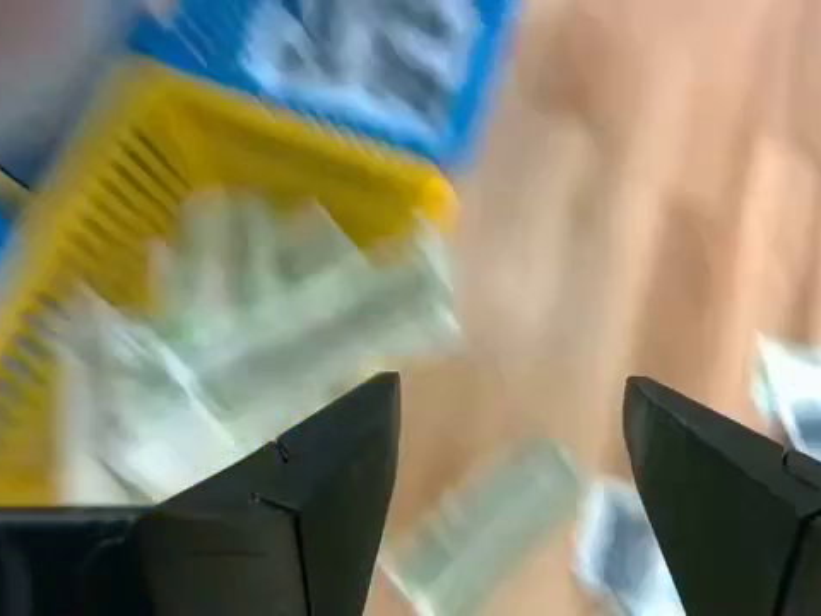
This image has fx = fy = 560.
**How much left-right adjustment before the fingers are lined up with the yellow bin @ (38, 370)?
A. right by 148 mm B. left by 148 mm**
B

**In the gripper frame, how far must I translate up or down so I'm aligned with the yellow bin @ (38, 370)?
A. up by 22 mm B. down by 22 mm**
B

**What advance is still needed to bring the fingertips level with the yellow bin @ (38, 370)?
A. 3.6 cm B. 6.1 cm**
B

